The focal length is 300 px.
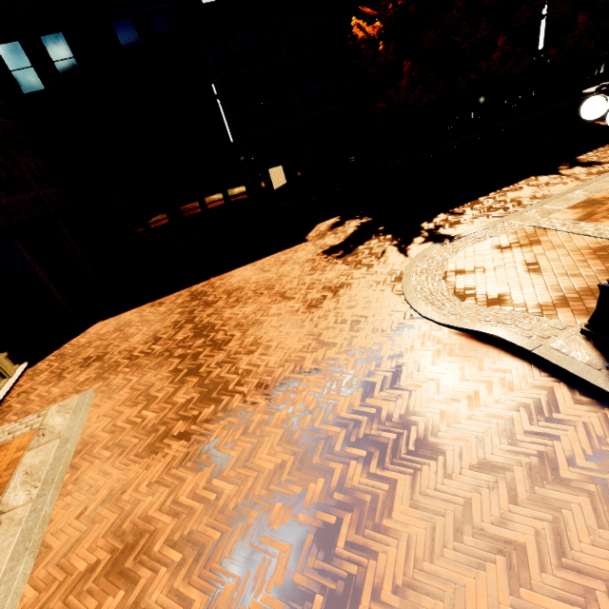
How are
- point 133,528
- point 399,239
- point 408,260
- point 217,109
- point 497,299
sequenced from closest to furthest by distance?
point 133,528
point 497,299
point 408,260
point 399,239
point 217,109

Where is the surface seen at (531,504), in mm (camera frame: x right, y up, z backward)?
(2299, -2029, -3084)

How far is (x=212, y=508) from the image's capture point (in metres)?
3.90

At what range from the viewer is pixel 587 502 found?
2979 millimetres

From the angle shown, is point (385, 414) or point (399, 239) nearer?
point (385, 414)

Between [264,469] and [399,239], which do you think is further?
[399,239]

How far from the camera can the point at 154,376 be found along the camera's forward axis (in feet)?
22.3

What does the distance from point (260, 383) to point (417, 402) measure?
109 inches

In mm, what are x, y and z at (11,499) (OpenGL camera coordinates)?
(-4519, -3006, -4703)

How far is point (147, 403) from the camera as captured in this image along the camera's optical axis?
604cm

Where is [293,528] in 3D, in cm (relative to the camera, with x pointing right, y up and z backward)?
(-12, -255, -347)

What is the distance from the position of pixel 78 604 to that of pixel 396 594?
3467 millimetres

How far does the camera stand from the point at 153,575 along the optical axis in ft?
11.3

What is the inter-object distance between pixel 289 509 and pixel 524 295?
542cm

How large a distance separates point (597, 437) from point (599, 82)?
129 ft

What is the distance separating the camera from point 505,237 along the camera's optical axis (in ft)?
25.5

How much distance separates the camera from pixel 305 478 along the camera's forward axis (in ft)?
12.9

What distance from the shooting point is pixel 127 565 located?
11.8 feet

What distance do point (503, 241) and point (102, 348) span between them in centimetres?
1116

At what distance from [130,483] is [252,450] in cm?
190

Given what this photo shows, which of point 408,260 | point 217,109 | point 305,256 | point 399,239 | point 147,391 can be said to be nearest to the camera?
point 147,391

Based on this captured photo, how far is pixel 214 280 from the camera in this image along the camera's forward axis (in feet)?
36.0

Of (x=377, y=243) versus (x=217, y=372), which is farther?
(x=377, y=243)
